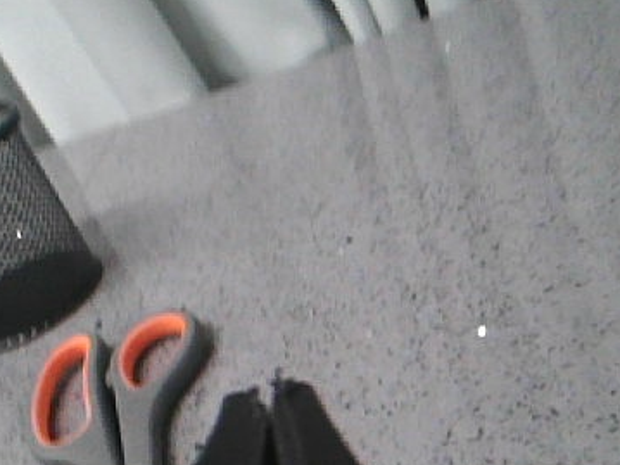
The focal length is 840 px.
[request] Depth reading at the spot at pixel <87, 232>? In cm, please. Tell me briefly.
[reply] It's 50 cm away.
[request] Depth reading at the spot at pixel <527, 218>? In cm, please. Tell me briefly.
[reply] It's 35 cm away.
[request] Depth reading at the spot at pixel <21, 367>? In cm, please. Tell me briefly.
[reply] It's 39 cm away.
[request] Depth reading at the spot at pixel <501, 133>? In cm, please. Tell me briefly.
[reply] It's 41 cm away.
[request] Depth reading at the spot at pixel <244, 381>? In cm, please. Tell me briefly.
[reply] It's 32 cm away.
[request] Depth reading at the spot at pixel <26, 44>? In cm, please. Tell me briefly.
[reply] It's 61 cm away.
